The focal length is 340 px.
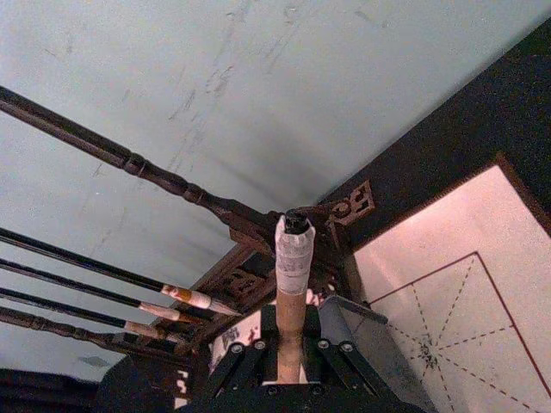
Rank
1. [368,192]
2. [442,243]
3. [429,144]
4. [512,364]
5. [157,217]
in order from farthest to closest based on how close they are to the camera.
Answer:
[157,217], [368,192], [429,144], [442,243], [512,364]

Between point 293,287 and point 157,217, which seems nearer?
point 293,287

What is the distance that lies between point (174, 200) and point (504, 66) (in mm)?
343

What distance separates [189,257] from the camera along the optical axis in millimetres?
486

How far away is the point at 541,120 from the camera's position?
22.5cm

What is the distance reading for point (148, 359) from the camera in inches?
15.20

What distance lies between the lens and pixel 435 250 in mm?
245

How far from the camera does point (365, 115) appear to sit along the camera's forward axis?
0.318 m

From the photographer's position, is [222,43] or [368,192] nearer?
[222,43]

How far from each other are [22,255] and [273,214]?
1.348 feet

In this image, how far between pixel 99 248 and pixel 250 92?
316 mm

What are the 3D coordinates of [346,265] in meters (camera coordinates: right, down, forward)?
(0.062, 0.050, 0.290)

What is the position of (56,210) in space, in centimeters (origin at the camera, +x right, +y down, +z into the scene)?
(-26.1, 0.4, 40.4)

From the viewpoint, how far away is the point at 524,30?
0.865 ft

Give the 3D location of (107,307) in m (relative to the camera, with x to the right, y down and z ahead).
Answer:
(-0.295, 0.179, 0.597)

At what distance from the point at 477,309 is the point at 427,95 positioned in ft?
0.625

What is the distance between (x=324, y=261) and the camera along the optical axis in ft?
0.892

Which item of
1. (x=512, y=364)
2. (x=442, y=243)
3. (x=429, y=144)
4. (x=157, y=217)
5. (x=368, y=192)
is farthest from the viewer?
(x=157, y=217)

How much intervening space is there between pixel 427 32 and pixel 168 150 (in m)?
0.253

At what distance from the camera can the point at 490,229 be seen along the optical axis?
0.219 metres

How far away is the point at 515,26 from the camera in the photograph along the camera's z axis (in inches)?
10.31

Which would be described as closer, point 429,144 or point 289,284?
point 289,284

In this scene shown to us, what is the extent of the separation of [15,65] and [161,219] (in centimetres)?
21.1
